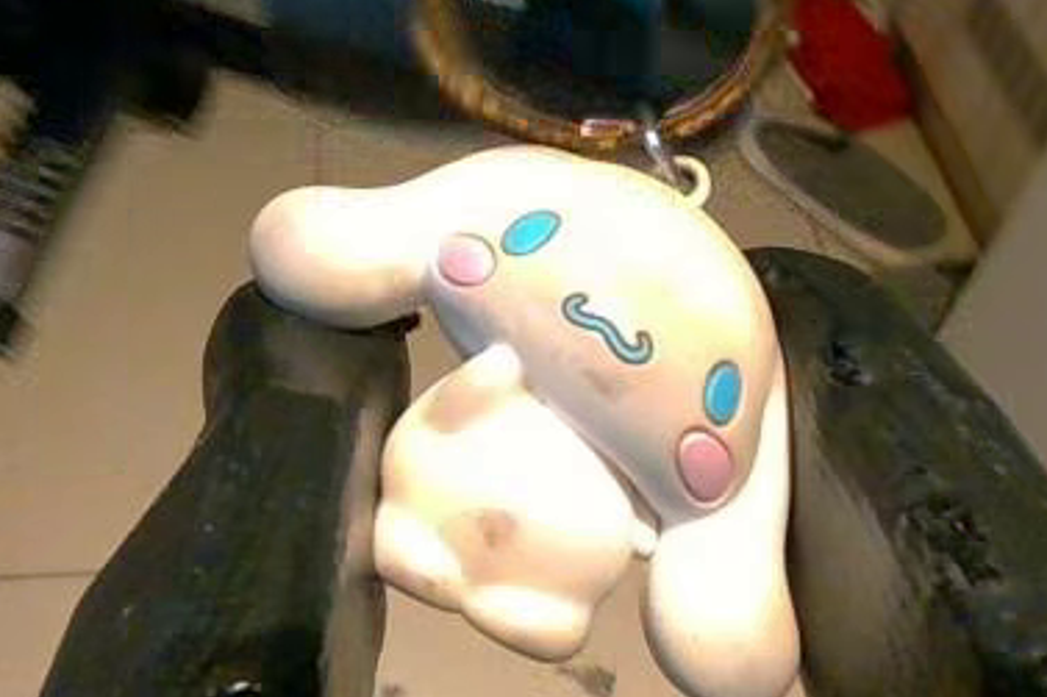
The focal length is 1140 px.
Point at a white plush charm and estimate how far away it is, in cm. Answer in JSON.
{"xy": [609, 426], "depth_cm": 8.3}
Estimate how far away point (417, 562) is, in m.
0.083
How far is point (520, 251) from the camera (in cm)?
8.2
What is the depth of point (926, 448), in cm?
6.8
